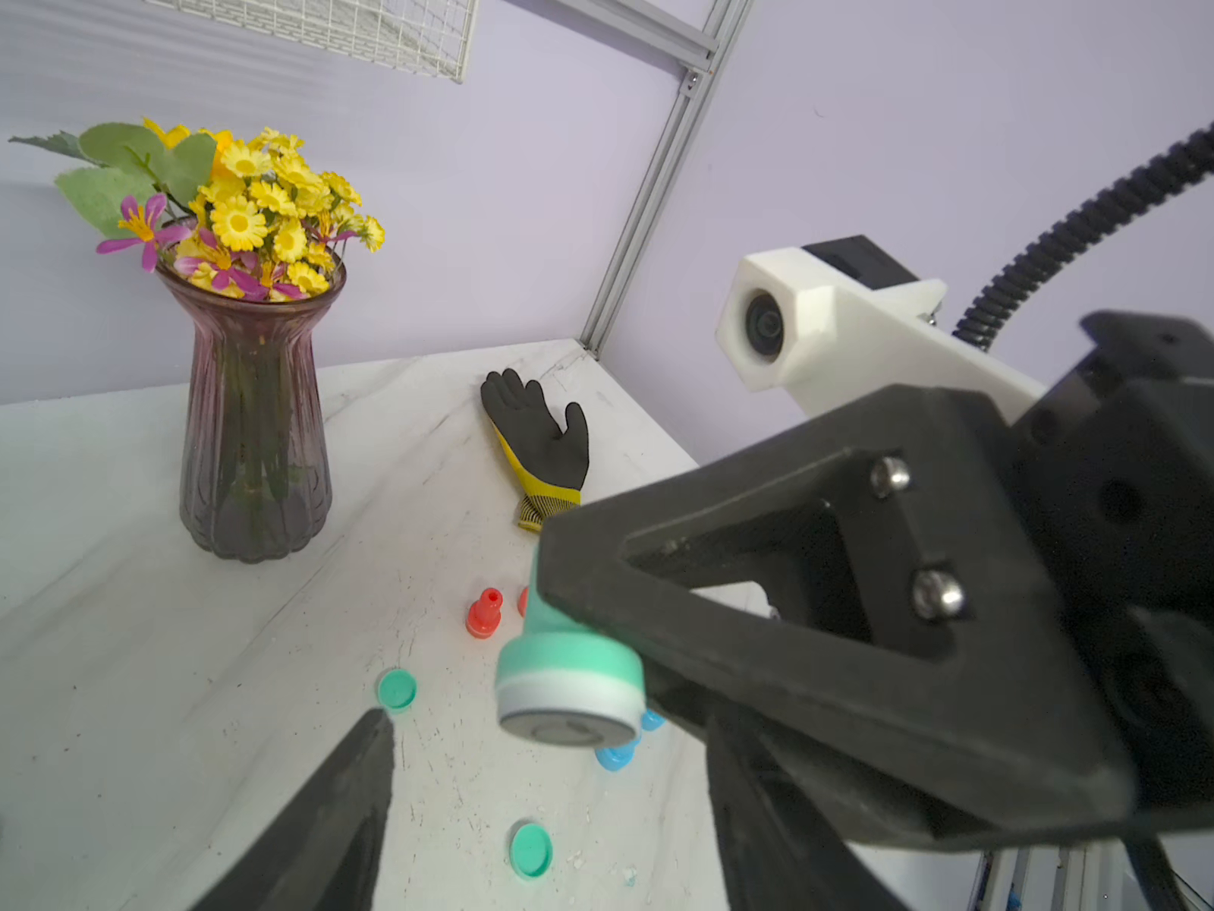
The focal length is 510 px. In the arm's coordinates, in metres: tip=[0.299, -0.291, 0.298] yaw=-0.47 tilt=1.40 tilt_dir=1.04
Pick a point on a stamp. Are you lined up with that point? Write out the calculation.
Stamp: at (570, 686)
Where the gripper would land, going straight down: (557, 738)
Gap right in the image ≈ -0.004 m
Gap up in the image ≈ -0.001 m
Image right, in the arm's axes = (cos(yaw), sin(yaw)) = (cos(-0.47), sin(-0.47)) = (0.892, -0.453)
Image up, in the arm's axes = (-sin(yaw), cos(yaw)) = (0.453, 0.892)
Move = gap right · image right + gap up · image up = -0.004 · (0.892, -0.453) + (-0.001) · (0.453, 0.892) = (-0.004, 0.001) m
New position = tip + move = (0.299, -0.291) + (-0.004, 0.001) = (0.295, -0.290) m
Distance to move = √((-0.004)² + 0.001²) = 0.004 m
Lined up (within 0.02 m)? 0.004 < 0.02, so yes
